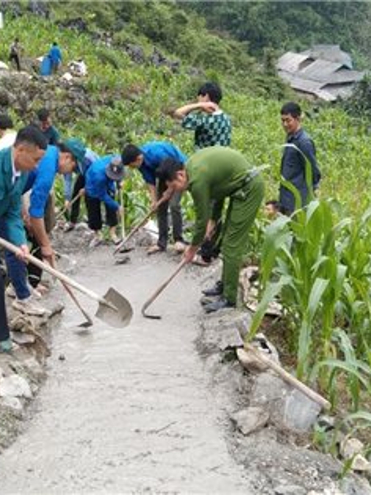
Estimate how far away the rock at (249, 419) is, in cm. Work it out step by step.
Endpoints: (235, 427), (267, 412)
Physical size ≈ 19.6 cm
Size in pixels = √((267 − 235)² + (427 − 412)²) = 35 px
Focal length ≈ 650 px
Distance from the camera = focal length × physical size / size in pixels = 650 × 19.6 / 35 = 364.0 cm
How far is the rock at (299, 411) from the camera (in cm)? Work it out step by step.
Endpoints: (283, 399), (316, 421)
Physical size ≈ 22.0 cm
Size in pixels = √((316 − 283)² + (421 − 399)²) = 40 px
Distance from the camera = focal length × physical size / size in pixels = 650 × 22.0 / 40 = 357.5 cm
